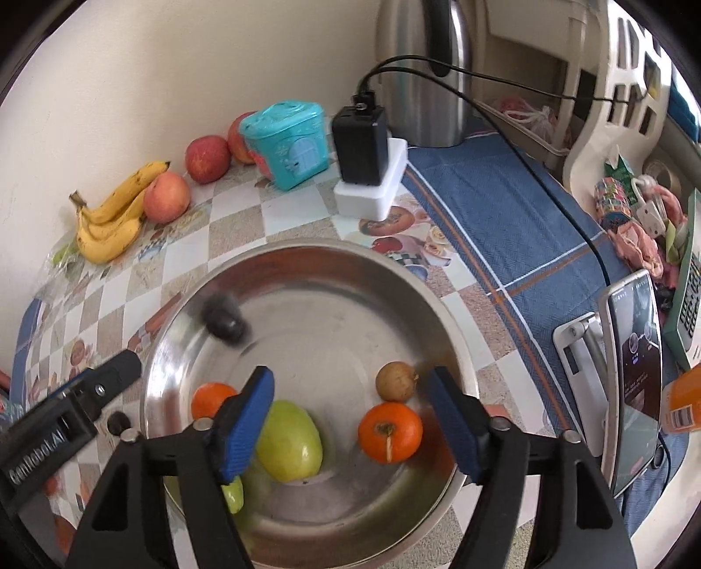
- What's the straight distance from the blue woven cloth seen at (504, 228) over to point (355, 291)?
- Straight line: 15.8 cm.
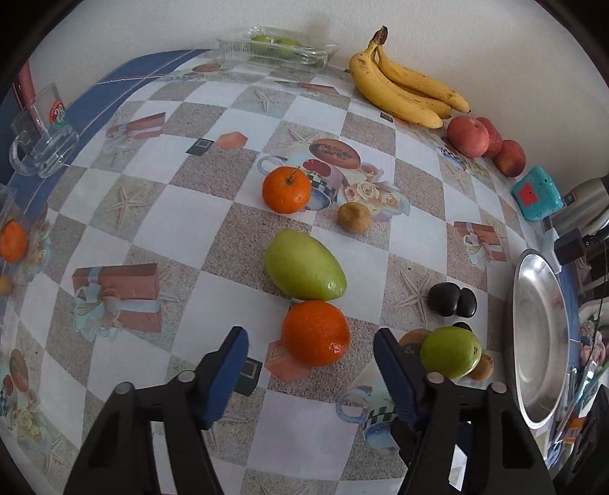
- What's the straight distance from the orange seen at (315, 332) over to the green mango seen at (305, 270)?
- Straight line: 3.5 cm.
